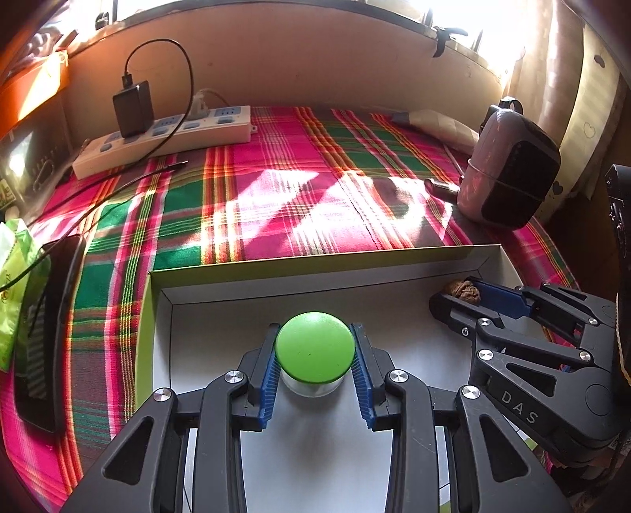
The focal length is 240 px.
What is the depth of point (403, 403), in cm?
6.4
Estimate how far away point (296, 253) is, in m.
0.162
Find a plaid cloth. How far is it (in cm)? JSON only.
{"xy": [276, 186], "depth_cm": 20.1}
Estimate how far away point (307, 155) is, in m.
0.244
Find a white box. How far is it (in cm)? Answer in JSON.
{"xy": [501, 261], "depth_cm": 15.2}
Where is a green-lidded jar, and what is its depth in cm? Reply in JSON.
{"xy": [314, 347], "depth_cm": 9.6}
